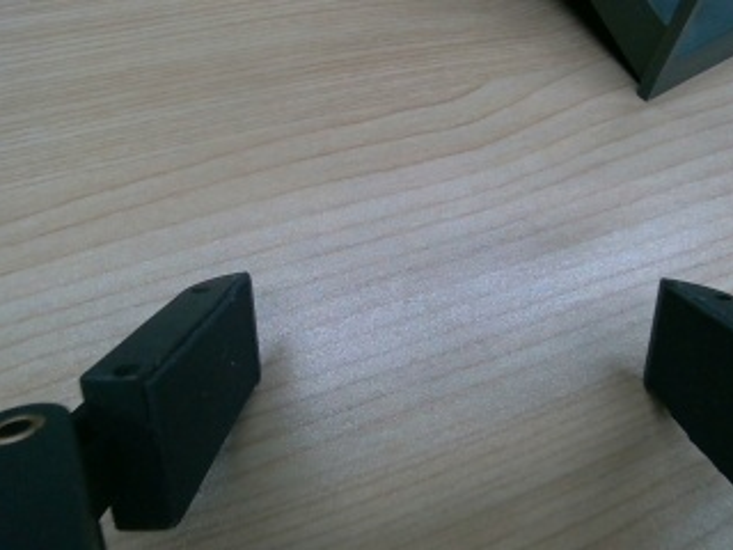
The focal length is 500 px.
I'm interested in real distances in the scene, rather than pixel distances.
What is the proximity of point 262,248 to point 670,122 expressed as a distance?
0.384 feet

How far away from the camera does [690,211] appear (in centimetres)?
12.0

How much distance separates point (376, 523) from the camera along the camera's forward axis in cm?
9.4

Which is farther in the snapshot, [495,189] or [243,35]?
[243,35]

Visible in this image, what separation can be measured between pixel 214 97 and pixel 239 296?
0.086 metres

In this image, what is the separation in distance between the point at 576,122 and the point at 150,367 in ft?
0.407

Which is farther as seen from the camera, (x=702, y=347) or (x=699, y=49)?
(x=699, y=49)

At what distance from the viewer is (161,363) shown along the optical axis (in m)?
0.065

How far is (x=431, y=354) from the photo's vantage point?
10.9 cm

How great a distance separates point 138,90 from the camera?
149mm

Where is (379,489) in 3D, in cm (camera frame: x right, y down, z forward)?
(0.3, 4.2, 9.7)

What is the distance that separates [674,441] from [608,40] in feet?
0.394

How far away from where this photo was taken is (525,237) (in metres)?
0.120

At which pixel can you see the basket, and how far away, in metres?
(697,40), 0.126 metres

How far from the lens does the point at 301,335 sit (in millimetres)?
113

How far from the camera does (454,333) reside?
4.35 inches

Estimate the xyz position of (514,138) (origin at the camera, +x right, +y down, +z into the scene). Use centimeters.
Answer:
(4.1, -3.7, 13.4)
